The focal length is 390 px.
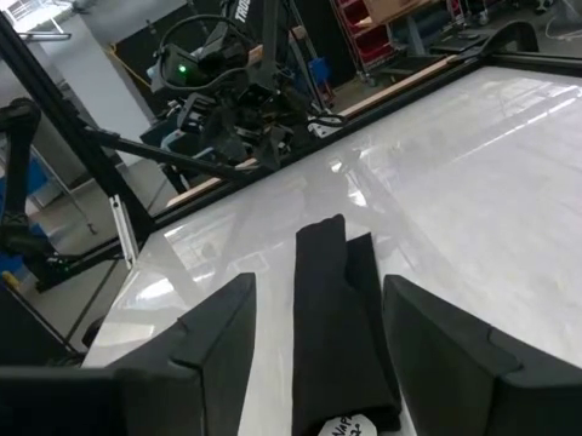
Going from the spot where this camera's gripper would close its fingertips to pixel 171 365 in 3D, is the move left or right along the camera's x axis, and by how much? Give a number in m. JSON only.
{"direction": "left", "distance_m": 0.026}

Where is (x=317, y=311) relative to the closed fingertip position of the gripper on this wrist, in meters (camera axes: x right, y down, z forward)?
(0.014, 0.062, 0.235)

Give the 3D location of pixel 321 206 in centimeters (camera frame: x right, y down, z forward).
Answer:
(4.4, -1.6, 56.7)

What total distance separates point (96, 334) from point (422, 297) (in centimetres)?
58.4

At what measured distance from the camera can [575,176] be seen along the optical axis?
37.2 cm

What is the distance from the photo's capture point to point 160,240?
0.772m

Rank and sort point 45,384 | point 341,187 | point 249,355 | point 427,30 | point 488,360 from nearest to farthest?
point 45,384 < point 488,360 < point 249,355 < point 341,187 < point 427,30

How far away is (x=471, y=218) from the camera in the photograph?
1.290 ft

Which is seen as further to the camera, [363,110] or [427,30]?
[427,30]

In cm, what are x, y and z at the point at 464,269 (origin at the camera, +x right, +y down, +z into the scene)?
(14.7, 4.4, 33.8)

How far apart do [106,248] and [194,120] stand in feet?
1.370

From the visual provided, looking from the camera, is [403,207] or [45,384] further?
[403,207]

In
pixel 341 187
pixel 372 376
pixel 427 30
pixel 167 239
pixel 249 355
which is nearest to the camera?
pixel 249 355

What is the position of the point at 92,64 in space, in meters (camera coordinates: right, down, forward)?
(-2.211, -1.710, 4.355)

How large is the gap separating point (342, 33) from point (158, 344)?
4102 mm

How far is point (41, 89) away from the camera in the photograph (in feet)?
2.193

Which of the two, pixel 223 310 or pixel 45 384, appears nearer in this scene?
pixel 45 384

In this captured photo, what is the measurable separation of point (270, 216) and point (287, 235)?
8.7cm

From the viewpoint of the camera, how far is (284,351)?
1.172ft

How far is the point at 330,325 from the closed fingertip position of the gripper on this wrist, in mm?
228

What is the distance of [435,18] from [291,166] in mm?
3264

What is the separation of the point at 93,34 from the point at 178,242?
179.71 inches

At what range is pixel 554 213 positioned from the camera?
1.130 ft

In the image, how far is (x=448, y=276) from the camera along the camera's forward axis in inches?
13.32

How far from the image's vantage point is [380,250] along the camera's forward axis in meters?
0.416

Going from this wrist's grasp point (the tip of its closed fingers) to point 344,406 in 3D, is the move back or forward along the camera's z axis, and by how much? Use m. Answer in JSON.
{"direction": "forward", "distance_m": 0.153}

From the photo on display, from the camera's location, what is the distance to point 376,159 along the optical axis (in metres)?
0.617
